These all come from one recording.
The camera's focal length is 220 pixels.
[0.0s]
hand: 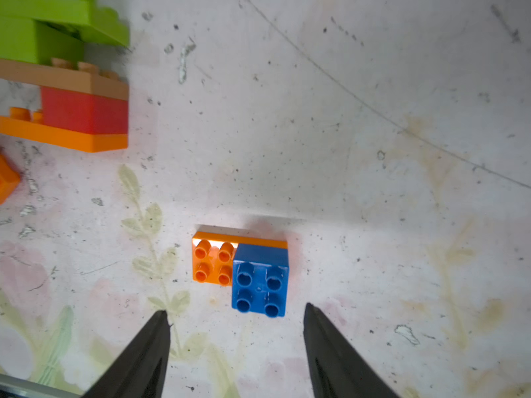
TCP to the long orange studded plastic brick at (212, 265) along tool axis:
5.4 cm.
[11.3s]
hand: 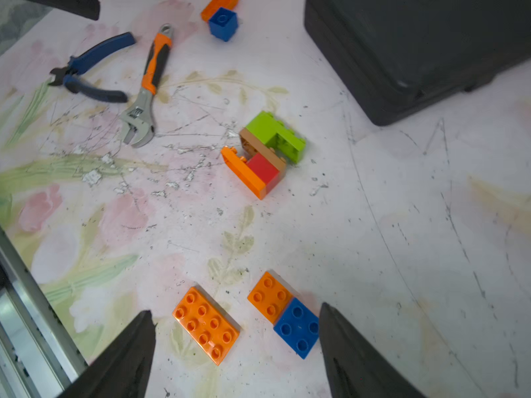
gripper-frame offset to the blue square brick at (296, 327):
Right by 5.1 cm, down by 8.9 cm, forward by 5.9 cm.
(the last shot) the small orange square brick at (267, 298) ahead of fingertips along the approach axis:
8.8 cm.
